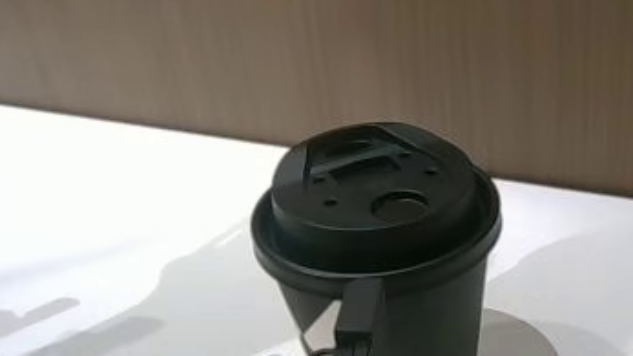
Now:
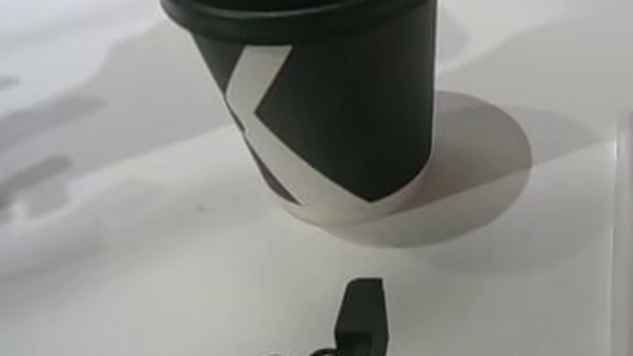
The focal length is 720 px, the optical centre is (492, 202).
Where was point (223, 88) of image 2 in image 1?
[303, 330]
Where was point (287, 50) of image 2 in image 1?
hidden
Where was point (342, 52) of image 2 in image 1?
[417, 302]
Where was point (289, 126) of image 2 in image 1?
out of view
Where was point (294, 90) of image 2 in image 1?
hidden
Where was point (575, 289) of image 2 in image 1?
out of view
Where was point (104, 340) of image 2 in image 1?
out of view
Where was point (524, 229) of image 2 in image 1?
out of view
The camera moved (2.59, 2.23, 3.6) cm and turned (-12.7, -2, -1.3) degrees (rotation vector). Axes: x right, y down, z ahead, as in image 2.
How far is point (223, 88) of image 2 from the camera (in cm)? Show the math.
Match in image 1: (303, 330)
Lens distortion: small
Corrected for the turn = (303, 330) rotated by (12.7, 2, 1.3) degrees = (331, 165)
Shift in x = 331 − 223 = 108 px
Pixels from centre = 331 − 492 = -161 px
Depth = (focal length × move right − pixels from centre × move ahead) / shift = (720 × 2.59 − (-161) × 3.6) / 108 = (1864.8 − (-579.6)) / 108 = 2444.4 / 108 = 22.6 cm
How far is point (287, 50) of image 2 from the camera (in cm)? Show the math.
Match in image 1: hidden, so can't triangulate
Depth ≈ 19.9 cm
